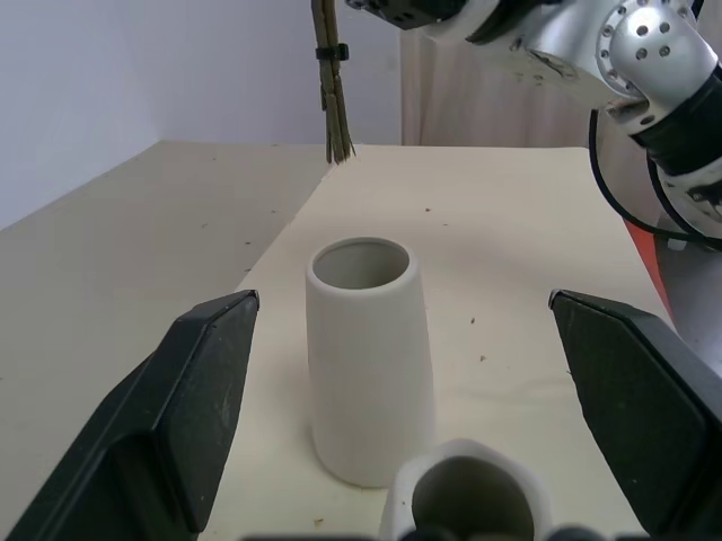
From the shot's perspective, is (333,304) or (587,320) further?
(333,304)

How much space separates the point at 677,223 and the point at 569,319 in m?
0.281

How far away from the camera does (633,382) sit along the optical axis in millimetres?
74

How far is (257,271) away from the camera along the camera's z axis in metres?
0.472

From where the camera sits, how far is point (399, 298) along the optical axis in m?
0.211

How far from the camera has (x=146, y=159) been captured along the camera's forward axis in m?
0.836

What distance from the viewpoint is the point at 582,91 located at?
0.255 m

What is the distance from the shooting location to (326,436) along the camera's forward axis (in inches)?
10.07

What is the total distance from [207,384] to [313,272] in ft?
0.494

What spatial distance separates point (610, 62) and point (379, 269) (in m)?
0.167

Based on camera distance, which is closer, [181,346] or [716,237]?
[181,346]

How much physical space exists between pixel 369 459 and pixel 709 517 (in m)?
0.208

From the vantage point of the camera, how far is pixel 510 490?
12.3 cm

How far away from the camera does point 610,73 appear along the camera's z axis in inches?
9.33

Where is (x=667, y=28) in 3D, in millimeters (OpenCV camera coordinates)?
(155, -125, 222)

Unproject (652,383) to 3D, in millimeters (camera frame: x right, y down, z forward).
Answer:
(46, 18, 69)

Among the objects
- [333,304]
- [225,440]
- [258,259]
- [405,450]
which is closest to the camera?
[225,440]

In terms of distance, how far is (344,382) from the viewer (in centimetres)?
22.8

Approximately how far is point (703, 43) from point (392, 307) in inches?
8.21

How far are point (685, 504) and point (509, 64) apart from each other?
0.837ft

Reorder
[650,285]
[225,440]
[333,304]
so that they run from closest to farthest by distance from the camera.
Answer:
[225,440], [333,304], [650,285]

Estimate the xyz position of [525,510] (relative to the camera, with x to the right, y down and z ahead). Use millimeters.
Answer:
(44, 63, 117)
